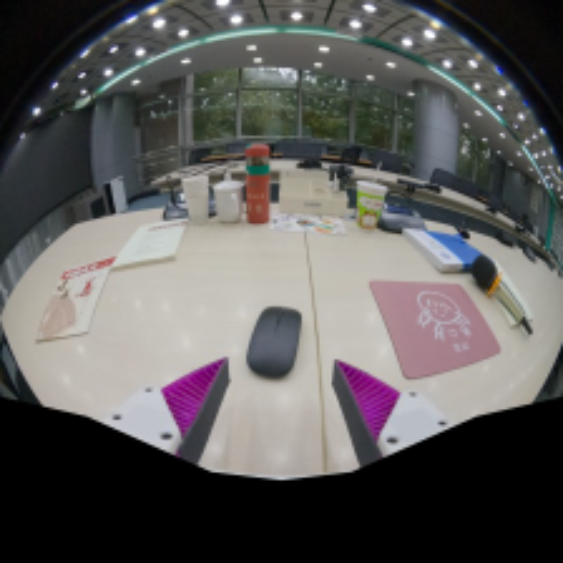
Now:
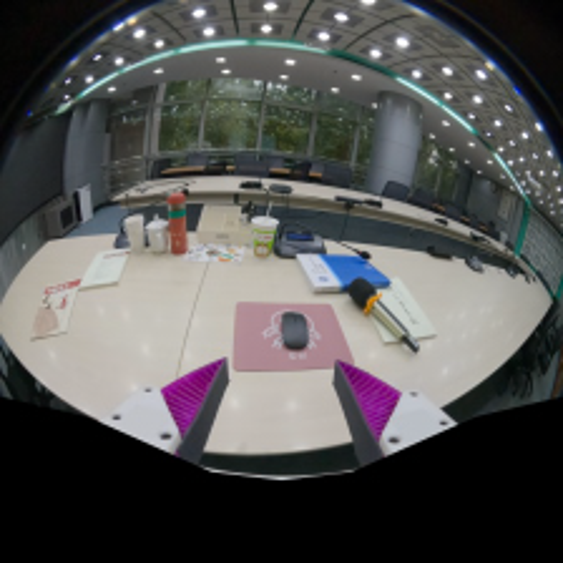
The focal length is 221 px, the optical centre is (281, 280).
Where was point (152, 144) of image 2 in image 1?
[186, 135]
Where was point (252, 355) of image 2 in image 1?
[420, 353]
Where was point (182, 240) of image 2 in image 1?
[264, 204]
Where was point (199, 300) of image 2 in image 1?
[315, 278]
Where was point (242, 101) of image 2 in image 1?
[276, 91]
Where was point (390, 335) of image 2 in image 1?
[512, 318]
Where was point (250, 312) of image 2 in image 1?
[390, 294]
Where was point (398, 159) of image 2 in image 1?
[441, 147]
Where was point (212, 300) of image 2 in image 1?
[333, 278]
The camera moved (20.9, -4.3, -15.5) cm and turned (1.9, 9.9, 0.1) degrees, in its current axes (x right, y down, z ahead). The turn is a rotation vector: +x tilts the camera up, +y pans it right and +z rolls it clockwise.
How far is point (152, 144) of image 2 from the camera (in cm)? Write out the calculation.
Match in image 1: (186, 135)
Lens distortion: too large to triangulate
Depth by eye ≈ 388.4 cm
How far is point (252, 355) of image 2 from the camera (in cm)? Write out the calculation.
Match in image 1: (420, 353)
Lens distortion: too large to triangulate
Depth by eye ≈ 43.4 cm
